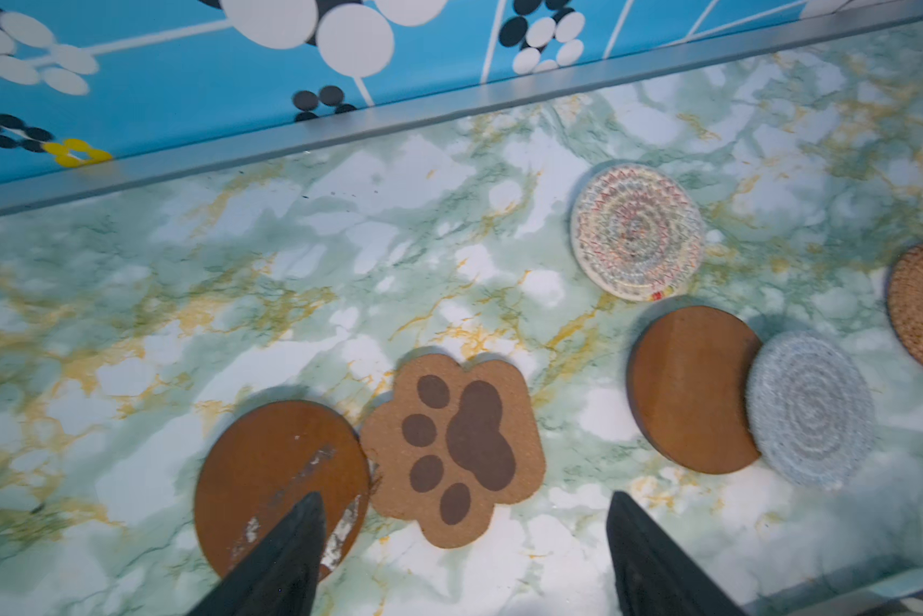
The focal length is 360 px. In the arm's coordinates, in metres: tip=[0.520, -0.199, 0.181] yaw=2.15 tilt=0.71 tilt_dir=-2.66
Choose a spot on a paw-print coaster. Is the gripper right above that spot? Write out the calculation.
Paw-print coaster: pixel (453, 446)
Going straight down, the gripper lands at: (439, 442)
Offset right in the picture ≈ 0.010 m
Offset up in the picture ≈ -0.002 m
Picture right, in the arm's axes = (cos(yaw), sin(yaw)) = (cos(2.15), sin(2.15)) = (-0.547, 0.837)
Picture up, in the arm's axes = (-sin(yaw), cos(yaw)) = (-0.837, -0.547)
Move = offset right × picture right + offset up × picture up = 0.010 × (-0.547, 0.837) + (-0.002) × (-0.837, -0.547) = (-0.004, 0.009) m
Goal = tip + move = (0.520, -0.199) + (-0.004, 0.009) = (0.516, -0.190) m
Length of the move = √((-0.004)² + 0.009²) = 0.010 m
Lined up (within 0.02 m)? 0.010 < 0.02, so yes
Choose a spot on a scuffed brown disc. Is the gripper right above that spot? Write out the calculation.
Scuffed brown disc: pixel (695, 351)
Going straight down, the gripper lands at: (439, 442)
Offset right in the picture ≈ 0.185 m
Offset up in the picture ≈ 0.058 m
Picture right, in the arm's axes = (cos(yaw), sin(yaw)) = (cos(2.15), sin(2.15)) = (-0.547, 0.837)
Picture up, in the arm's axes = (-sin(yaw), cos(yaw)) = (-0.837, -0.547)
Move = offset right × picture right + offset up × picture up = 0.185 × (-0.547, 0.837) + 0.058 × (-0.837, -0.547) = (-0.150, 0.123) m
Goal = tip + move = (0.520, -0.199) + (-0.150, 0.123) = (0.370, -0.076) m
Length of the move = √((-0.150)² + 0.123²) = 0.194 m
Lined up (within 0.02 m)? 0.194 ≥ 0.02, so no
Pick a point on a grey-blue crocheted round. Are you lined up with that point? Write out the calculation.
Grey-blue crocheted round: pixel (811, 405)
Going straight down, the gripper lands at: (439, 442)
Offset right in the picture ≈ 0.264 m
Offset up in the picture ≈ 0.021 m
Picture right, in the arm's axes = (cos(yaw), sin(yaw)) = (cos(2.15), sin(2.15)) = (-0.547, 0.837)
Picture up, in the arm's axes = (-sin(yaw), cos(yaw)) = (-0.837, -0.547)
Move = offset right × picture right + offset up × picture up = 0.264 × (-0.547, 0.837) + 0.021 × (-0.837, -0.547) = (-0.162, 0.209) m
Goal = tip + move = (0.520, -0.199) + (-0.162, 0.209) = (0.358, 0.010) m
Length of the move = √((-0.162)² + 0.209²) = 0.264 m
Lined up (within 0.02 m)? 0.264 ≥ 0.02, so no
